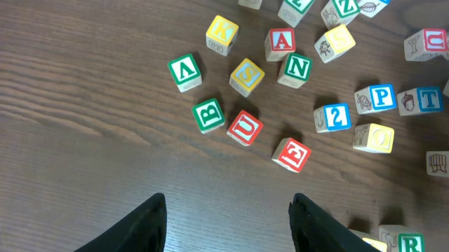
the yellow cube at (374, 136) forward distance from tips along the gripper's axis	160 millimetres
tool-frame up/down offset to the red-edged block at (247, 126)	41 millimetres down
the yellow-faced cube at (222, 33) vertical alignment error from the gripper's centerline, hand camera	52 millimetres up
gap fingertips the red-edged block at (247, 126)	166 millimetres
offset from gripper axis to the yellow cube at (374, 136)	173 millimetres right, 54 millimetres down
